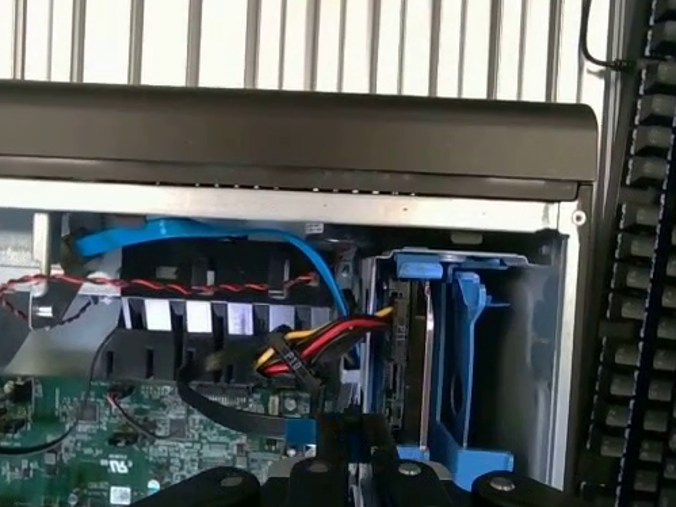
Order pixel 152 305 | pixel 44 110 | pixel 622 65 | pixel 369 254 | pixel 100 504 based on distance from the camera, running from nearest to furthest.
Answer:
pixel 44 110 < pixel 369 254 < pixel 152 305 < pixel 100 504 < pixel 622 65

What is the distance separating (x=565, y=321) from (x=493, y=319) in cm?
5.6

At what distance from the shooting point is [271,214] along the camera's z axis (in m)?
0.19

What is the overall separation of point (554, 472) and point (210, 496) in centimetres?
15.1

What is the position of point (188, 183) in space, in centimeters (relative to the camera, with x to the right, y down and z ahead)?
(-5.4, -2.5, 19.0)

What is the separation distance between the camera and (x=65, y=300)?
0.689 feet

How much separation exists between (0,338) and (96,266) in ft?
0.26

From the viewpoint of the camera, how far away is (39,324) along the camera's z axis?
0.20 m

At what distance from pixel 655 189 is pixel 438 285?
18.9 centimetres

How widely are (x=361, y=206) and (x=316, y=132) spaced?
0.03m

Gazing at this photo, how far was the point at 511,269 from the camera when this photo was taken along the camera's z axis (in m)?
0.25

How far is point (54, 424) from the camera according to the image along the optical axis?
1.098 feet

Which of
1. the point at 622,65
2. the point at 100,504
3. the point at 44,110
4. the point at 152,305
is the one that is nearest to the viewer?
the point at 44,110

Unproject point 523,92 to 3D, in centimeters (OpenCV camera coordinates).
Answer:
(12.6, -10.9, 37.5)

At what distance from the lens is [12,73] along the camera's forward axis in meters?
0.36

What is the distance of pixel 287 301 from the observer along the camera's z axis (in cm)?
25.6

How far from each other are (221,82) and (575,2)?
0.806 feet

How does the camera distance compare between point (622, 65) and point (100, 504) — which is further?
point (622, 65)

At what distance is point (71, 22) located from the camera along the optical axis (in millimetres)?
363

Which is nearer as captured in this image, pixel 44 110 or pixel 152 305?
pixel 44 110

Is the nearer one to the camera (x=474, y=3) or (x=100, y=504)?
(x=100, y=504)

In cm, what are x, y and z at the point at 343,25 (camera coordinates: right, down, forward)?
(0.3, -15.5, 37.1)

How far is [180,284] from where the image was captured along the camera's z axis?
0.26 m
